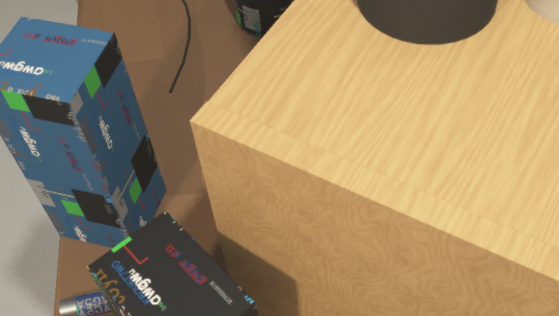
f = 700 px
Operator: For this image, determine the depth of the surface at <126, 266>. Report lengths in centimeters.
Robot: Estimated at 44.6 cm.
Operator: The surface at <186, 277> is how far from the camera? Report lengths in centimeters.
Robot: 43.8 cm, roughly.
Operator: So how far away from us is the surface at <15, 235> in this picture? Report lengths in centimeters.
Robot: Roughly 141.9 cm from the viewpoint.
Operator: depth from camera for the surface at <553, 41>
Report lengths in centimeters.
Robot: About 40.9 cm.
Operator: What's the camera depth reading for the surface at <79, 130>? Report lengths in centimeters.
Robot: I'd estimate 49.2 cm.
